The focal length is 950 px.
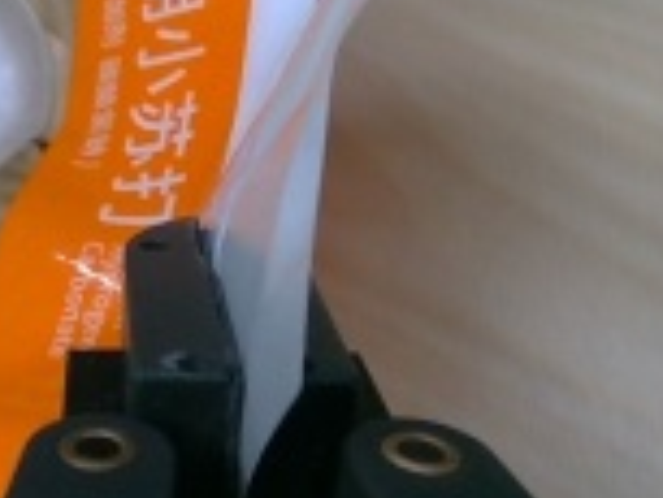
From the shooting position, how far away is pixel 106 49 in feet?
0.53

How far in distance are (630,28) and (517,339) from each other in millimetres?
71

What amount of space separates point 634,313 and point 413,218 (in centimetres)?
4.0

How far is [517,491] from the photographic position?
0.07 metres

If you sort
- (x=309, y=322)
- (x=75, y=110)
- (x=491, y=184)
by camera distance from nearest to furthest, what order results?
(x=309, y=322) → (x=75, y=110) → (x=491, y=184)

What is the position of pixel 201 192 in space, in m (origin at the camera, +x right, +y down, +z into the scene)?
(-0.018, -0.008, 0.131)

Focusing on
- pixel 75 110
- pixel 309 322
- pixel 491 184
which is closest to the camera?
pixel 309 322

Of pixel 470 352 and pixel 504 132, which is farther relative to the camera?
pixel 504 132

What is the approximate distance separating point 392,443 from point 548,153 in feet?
0.40

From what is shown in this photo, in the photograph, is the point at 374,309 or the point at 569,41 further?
the point at 569,41

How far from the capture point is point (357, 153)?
0.637 ft

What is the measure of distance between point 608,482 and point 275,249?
0.09m

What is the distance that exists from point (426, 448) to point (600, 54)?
0.14 metres

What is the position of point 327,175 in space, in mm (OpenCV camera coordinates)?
(-2, -15, 193)

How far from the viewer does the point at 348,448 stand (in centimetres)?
7.4

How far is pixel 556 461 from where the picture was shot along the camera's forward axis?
158 millimetres

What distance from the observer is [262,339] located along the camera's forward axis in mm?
83

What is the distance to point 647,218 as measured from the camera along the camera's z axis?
0.18m

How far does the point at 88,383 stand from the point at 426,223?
0.10m

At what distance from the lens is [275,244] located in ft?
0.29

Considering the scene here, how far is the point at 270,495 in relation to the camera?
0.263ft

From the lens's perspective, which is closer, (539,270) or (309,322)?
(309,322)

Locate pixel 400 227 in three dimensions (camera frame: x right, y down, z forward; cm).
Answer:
(1.2, -0.4, 18.4)
